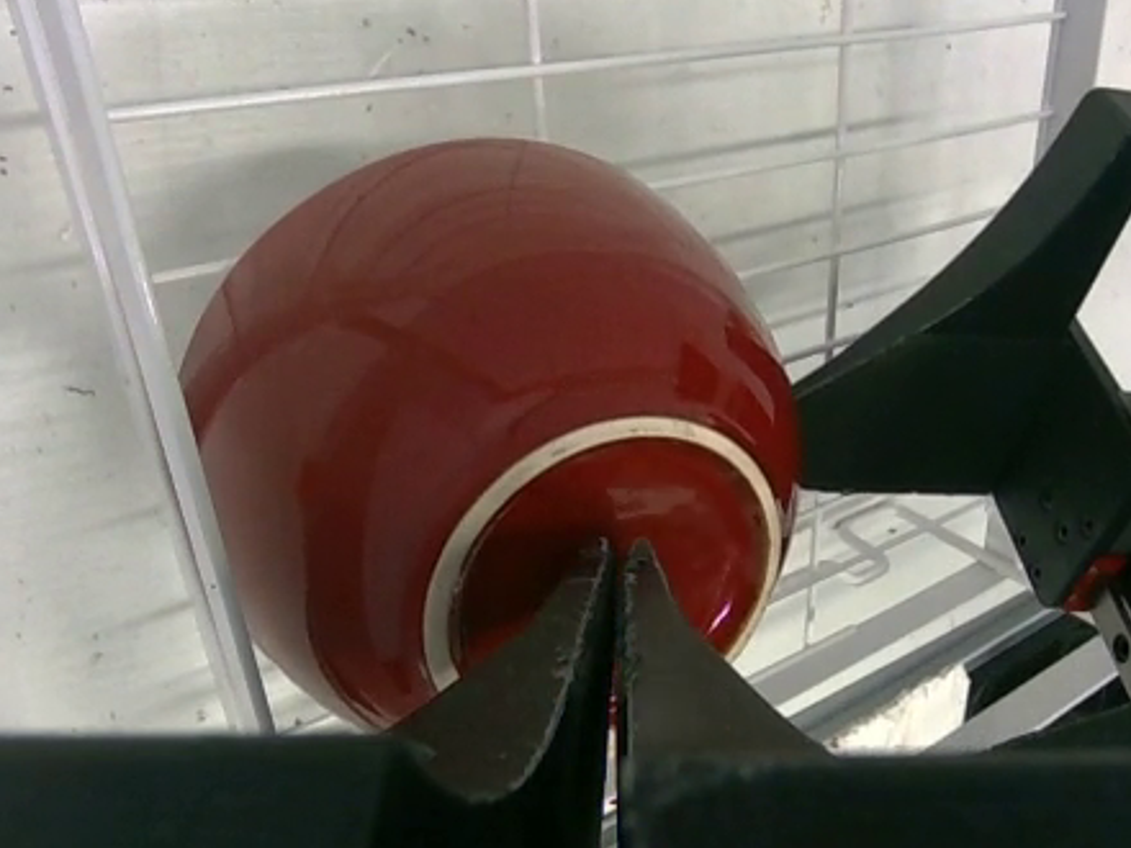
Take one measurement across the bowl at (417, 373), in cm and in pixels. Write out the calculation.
Actual size: about 9.6 cm
Edge pixels: (209, 478), (777, 357)
Size in pixels = sqrt((777 - 209)^2 + (478 - 357)^2) = 581 px
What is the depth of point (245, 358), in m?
0.158
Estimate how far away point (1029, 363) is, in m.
0.230
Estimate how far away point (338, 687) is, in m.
0.158
